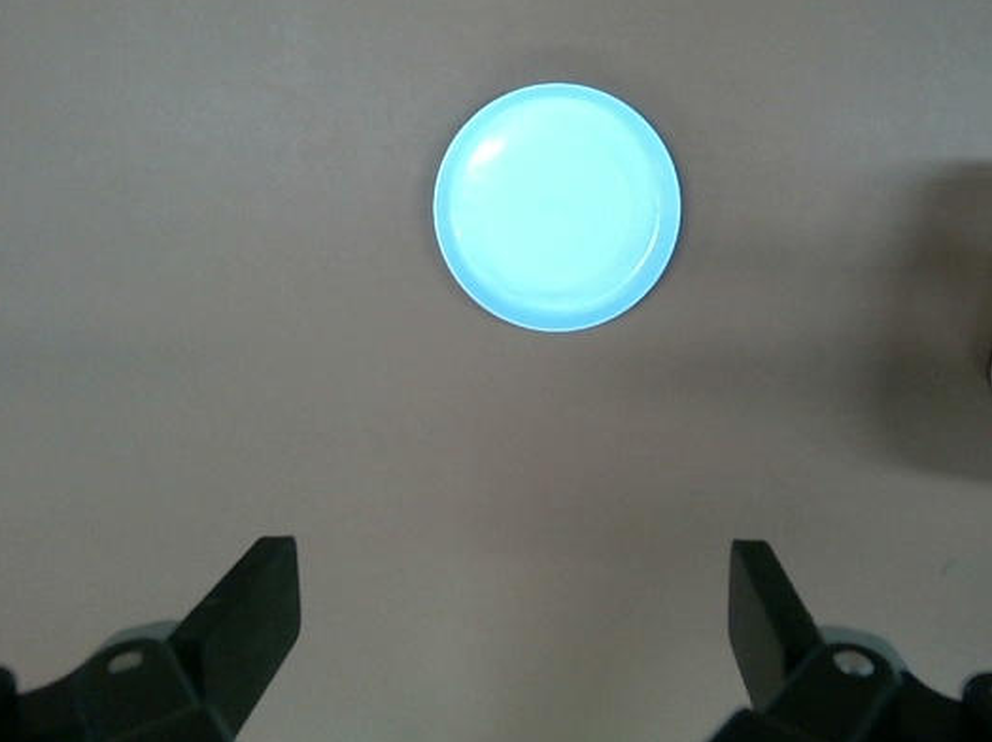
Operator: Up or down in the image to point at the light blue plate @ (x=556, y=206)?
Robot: up
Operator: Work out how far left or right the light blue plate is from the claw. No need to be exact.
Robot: right 7 mm
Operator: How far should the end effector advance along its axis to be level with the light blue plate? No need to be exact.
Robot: 412 mm
